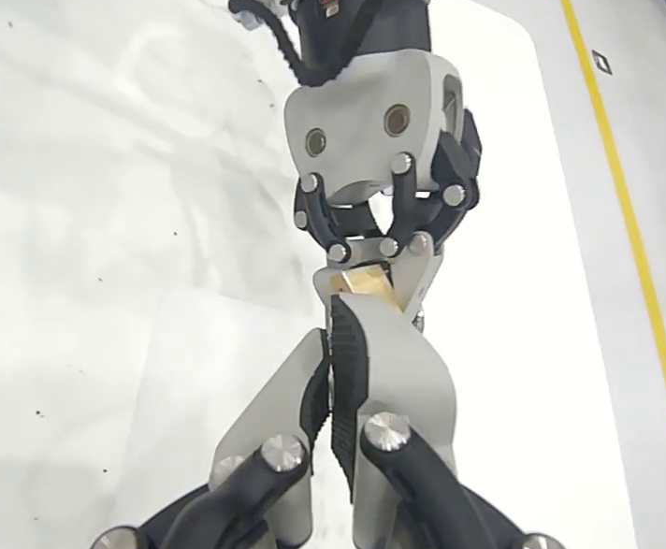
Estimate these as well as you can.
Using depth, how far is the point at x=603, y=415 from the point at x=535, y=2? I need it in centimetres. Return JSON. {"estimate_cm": 245.3}
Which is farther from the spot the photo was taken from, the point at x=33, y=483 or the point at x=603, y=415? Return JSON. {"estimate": "point at x=603, y=415"}
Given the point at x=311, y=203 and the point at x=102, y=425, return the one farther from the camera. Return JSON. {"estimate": "point at x=102, y=425"}
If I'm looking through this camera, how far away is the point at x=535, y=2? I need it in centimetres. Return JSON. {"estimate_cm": 227.6}
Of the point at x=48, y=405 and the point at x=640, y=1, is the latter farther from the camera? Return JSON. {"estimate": true}
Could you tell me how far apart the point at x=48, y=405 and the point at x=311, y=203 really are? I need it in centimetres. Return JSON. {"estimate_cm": 18.6}
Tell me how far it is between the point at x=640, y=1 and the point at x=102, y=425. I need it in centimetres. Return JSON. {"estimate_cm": 391.3}
